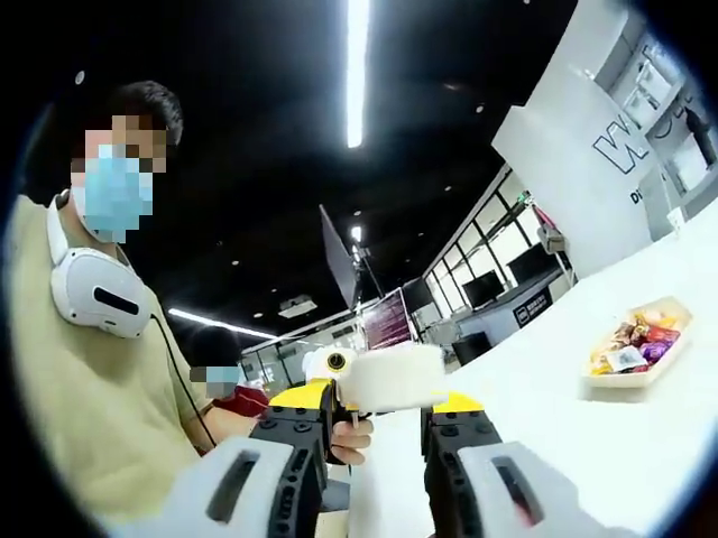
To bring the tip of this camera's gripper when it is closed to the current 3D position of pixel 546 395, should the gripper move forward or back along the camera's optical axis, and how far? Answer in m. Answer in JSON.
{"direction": "forward", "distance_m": 0.135}

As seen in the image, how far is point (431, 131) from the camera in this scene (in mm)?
2220

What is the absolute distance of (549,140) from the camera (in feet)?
5.639

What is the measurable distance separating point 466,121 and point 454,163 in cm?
74.5

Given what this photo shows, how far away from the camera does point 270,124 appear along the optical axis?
1528 mm

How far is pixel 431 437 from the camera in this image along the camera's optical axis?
0.230 ft

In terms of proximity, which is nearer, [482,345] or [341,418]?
[341,418]

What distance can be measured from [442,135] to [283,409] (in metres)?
2.969

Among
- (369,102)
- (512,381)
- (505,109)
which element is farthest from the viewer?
(505,109)

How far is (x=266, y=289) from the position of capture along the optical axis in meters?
4.122

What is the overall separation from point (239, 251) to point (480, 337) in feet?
10.660

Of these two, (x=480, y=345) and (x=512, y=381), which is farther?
(x=480, y=345)

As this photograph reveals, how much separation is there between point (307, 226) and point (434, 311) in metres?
4.113

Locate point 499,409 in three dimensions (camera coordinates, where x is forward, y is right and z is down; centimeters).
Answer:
(31.4, 21.5, 21.8)

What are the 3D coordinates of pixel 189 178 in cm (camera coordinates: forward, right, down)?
(155.5, -170.1, -95.2)

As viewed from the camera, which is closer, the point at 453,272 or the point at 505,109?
the point at 505,109

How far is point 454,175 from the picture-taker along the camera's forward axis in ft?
10.240

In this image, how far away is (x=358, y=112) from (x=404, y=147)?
0.931 meters

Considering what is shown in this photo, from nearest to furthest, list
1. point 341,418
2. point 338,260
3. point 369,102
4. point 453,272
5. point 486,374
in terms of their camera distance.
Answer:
1. point 341,418
2. point 486,374
3. point 338,260
4. point 369,102
5. point 453,272

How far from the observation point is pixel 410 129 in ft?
6.939

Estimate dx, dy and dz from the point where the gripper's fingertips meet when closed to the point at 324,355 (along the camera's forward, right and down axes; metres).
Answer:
(0.162, -0.072, 0.041)

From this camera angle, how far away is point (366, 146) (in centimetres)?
216.6

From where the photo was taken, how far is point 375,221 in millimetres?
3565

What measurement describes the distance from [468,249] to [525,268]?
186.5 centimetres

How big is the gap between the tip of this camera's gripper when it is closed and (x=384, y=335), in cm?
94.6

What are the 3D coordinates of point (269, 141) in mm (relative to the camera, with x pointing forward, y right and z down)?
(1680, -899, -1227)

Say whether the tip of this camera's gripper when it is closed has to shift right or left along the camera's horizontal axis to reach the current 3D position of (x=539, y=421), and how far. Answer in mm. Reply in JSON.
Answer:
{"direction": "right", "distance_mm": 210}
